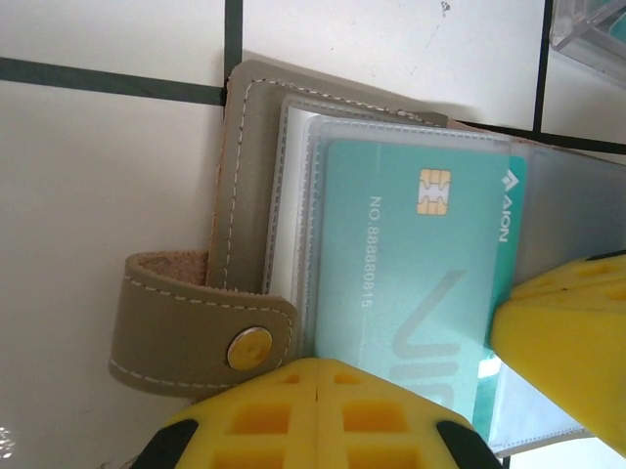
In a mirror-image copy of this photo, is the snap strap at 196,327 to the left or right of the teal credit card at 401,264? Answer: Right.
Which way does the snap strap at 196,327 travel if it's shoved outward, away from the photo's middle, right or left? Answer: Left.
